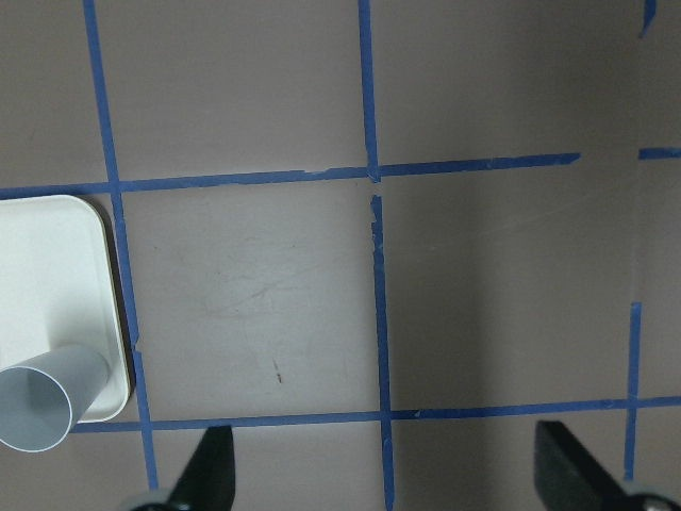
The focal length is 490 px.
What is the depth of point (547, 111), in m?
0.437
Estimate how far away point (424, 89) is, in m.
0.436
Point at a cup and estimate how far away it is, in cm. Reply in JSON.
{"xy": [32, 417], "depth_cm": 43.9}
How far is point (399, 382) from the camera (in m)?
0.484
